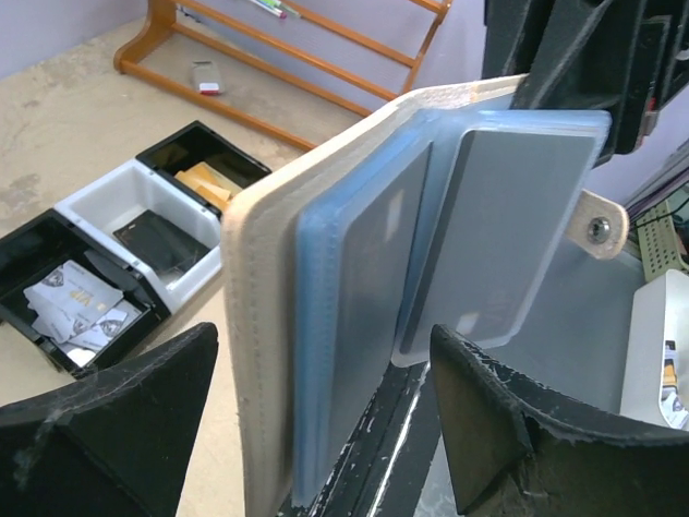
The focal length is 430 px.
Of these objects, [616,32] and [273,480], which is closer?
[273,480]

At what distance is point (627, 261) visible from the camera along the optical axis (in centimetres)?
88.9

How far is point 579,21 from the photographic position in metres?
0.14

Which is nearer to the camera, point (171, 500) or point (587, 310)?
point (171, 500)

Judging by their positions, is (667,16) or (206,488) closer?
(667,16)

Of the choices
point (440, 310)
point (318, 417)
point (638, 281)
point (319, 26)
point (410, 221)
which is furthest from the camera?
point (638, 281)

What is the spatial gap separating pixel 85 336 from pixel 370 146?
19.78 inches

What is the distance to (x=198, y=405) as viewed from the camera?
12.9cm

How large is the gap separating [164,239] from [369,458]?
15.61 inches

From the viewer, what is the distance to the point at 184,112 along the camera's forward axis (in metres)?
0.75

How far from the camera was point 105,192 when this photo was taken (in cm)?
54.4

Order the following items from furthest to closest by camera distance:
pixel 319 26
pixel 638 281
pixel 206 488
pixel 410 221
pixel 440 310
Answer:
pixel 638 281, pixel 319 26, pixel 206 488, pixel 440 310, pixel 410 221

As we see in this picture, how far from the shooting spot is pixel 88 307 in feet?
1.65

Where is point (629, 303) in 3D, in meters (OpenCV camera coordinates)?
(0.560, 0.089, 0.818)

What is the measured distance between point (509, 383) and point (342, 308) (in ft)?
0.13

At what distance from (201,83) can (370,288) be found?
79.9cm

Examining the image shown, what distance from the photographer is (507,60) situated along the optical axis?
0.493ft

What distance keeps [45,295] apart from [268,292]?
1.765 ft

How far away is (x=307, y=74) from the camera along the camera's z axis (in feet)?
2.85

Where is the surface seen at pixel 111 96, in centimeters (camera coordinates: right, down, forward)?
(-39.7, -27.6, 72.2)

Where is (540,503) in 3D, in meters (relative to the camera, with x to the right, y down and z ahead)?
(0.031, 0.039, 0.066)

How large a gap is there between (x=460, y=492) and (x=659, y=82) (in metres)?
0.17

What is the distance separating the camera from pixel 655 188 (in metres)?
0.76
